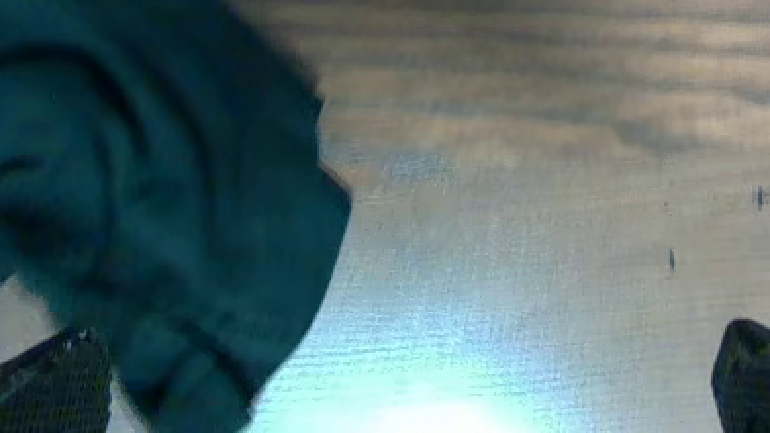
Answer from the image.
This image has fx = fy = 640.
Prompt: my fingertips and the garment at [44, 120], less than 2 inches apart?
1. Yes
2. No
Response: 2

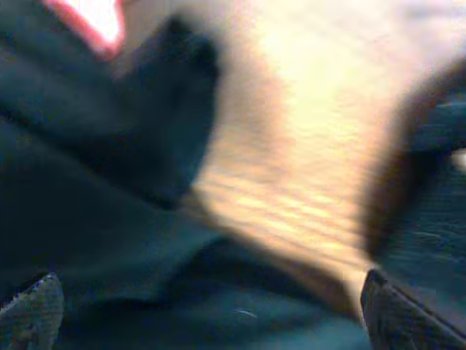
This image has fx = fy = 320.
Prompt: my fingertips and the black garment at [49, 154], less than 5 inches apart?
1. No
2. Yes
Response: 2

